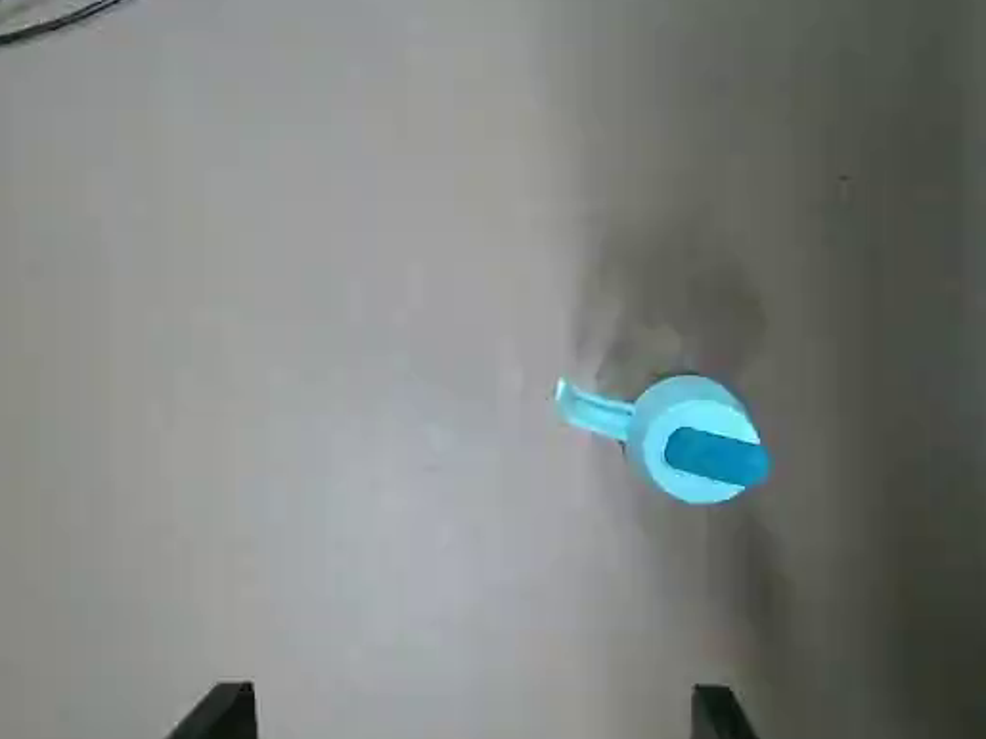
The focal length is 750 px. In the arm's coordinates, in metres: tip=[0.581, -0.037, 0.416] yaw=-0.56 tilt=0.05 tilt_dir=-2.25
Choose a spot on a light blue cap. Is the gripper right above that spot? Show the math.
Light blue cap: pixel (699, 441)
Where the gripper would land: (520, 424)
Offset right in the image ≈ 0.093 m
Offset up in the image ≈ 0.018 m, after correcting for the viewing angle (in raw pixels, the point is below the landing spot)
Image right, in the arm's axes = (cos(yaw), sin(yaw)) = (cos(-0.56), sin(-0.56)) = (0.847, -0.531)
Image up, in the arm's axes = (-sin(yaw), cos(yaw)) = (0.531, 0.847)
Move = offset right × image right + offset up × image up = 0.093 × (0.847, -0.531) + 0.018 × (0.531, 0.847) = (0.088, -0.034) m
Target = tip + move = (0.581, -0.037) + (0.088, -0.034) = (0.669, -0.071) m
Distance to move = √(0.088² + (-0.034)²) = 0.094 m
Lined up (within 0.02 m)? 0.094 ≥ 0.02, so no
